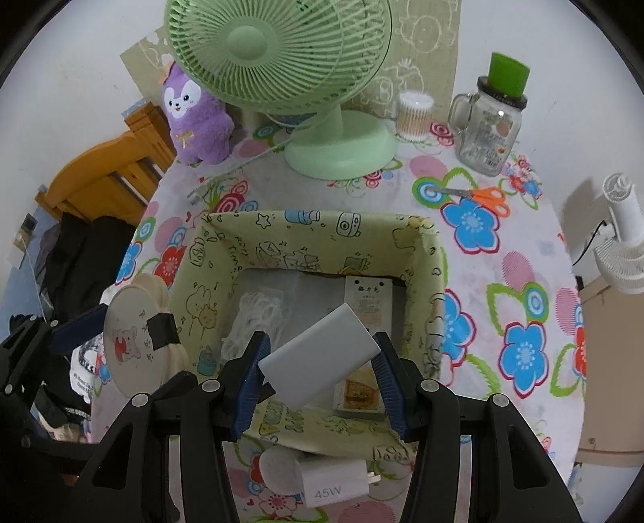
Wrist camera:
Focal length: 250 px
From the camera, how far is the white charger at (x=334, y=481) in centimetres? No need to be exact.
Roughly 15 centimetres.
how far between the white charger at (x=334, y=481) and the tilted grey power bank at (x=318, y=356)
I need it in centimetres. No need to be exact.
Roughly 14 centimetres.
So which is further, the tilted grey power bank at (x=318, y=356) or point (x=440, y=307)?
Point (x=440, y=307).
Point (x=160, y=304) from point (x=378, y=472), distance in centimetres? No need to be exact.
Roughly 23 centimetres.
